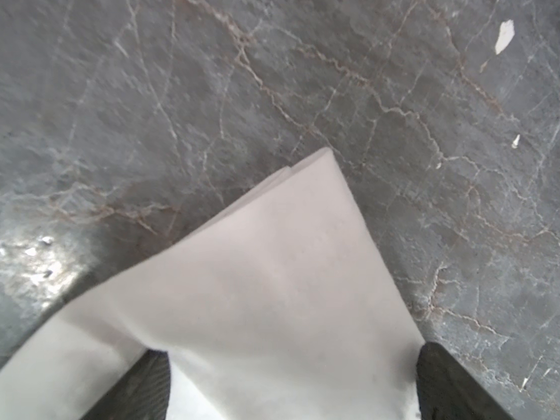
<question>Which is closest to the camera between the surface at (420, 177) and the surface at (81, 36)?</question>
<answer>surface at (81, 36)</answer>
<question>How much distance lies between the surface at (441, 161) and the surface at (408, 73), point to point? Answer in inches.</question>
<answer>1.2</answer>
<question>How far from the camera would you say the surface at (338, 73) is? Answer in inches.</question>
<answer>3.6</answer>
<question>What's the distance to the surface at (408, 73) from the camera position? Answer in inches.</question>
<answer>3.9</answer>
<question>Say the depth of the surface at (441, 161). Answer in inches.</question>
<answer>4.3</answer>
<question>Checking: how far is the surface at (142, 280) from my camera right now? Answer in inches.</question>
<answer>3.6</answer>
